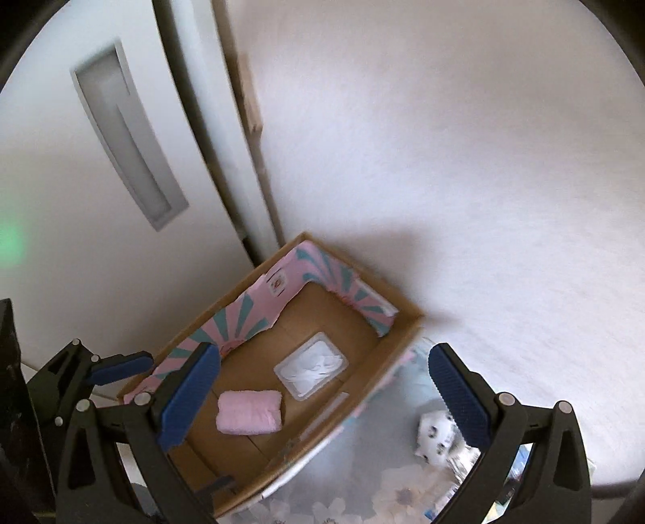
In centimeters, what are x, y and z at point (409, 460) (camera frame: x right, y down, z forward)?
(9.6, 21.4, 20.2)

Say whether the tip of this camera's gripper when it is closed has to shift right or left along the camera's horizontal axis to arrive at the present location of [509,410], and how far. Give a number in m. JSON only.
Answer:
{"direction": "right", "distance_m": 0.058}

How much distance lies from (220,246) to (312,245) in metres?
0.15

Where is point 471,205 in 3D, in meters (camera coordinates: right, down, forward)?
(0.112, -0.046, 0.159)

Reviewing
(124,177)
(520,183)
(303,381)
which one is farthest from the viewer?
(303,381)

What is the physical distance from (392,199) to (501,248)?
0.10 m

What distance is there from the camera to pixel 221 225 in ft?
1.11

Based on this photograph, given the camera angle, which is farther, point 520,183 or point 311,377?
point 311,377

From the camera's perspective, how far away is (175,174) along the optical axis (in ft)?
0.78

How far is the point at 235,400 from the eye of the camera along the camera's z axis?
24.3 cm

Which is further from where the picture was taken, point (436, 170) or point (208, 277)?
point (208, 277)

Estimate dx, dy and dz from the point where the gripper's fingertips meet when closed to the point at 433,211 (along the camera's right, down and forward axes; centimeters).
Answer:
(9.1, -8.3, 5.9)

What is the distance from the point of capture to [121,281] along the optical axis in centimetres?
23.2

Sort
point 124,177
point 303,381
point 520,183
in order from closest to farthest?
1. point 520,183
2. point 124,177
3. point 303,381

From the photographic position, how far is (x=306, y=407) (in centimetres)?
25.2

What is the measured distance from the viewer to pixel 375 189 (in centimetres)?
21.5

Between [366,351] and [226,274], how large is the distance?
0.837ft

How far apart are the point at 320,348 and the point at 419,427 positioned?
15.5 centimetres

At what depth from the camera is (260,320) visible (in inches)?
12.18

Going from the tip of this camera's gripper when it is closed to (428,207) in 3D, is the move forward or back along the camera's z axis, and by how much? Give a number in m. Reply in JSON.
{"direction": "forward", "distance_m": 0.061}

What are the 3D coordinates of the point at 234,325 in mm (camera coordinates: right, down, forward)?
(-107, 71, 284)

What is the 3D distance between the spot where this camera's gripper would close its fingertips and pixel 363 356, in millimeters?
173

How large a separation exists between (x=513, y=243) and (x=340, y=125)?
0.558 feet

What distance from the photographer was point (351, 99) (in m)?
0.16

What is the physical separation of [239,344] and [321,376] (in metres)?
0.11

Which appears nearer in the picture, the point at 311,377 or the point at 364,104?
the point at 364,104

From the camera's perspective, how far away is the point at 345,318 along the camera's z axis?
312 mm
